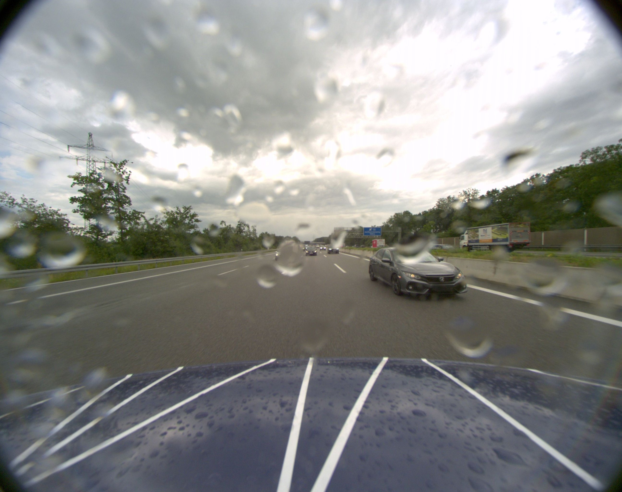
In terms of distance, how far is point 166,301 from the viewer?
7.18 metres

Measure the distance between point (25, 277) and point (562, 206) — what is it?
57.9 meters

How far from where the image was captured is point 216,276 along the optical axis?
12686mm

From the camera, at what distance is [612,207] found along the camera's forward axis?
1085 inches

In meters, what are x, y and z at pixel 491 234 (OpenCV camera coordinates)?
(25.01, -1.99, 30.53)

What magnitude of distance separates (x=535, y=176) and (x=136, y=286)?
75.5m

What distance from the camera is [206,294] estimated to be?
8.05 metres

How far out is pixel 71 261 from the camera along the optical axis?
18.1 m

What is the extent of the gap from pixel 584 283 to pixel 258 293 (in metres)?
8.99

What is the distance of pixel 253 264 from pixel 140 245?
49.8 ft

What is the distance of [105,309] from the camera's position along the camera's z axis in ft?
21.0

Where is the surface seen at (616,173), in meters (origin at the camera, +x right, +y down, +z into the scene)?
(36.60, -9.02, 26.24)

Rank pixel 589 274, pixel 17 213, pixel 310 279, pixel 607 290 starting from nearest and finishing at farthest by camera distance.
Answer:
pixel 607 290, pixel 589 274, pixel 310 279, pixel 17 213

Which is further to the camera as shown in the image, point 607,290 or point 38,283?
point 38,283

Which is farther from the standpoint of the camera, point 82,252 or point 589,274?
point 82,252

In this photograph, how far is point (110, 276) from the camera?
14.1m

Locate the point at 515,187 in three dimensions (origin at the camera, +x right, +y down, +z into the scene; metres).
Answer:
(49.36, -14.87, 53.11)

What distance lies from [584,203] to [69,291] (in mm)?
51911

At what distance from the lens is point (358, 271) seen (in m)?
11.9

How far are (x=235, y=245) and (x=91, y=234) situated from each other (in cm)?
2998

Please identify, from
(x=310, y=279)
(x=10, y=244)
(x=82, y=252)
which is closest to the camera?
(x=310, y=279)

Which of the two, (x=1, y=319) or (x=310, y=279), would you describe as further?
(x=310, y=279)

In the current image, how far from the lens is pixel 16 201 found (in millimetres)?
24264
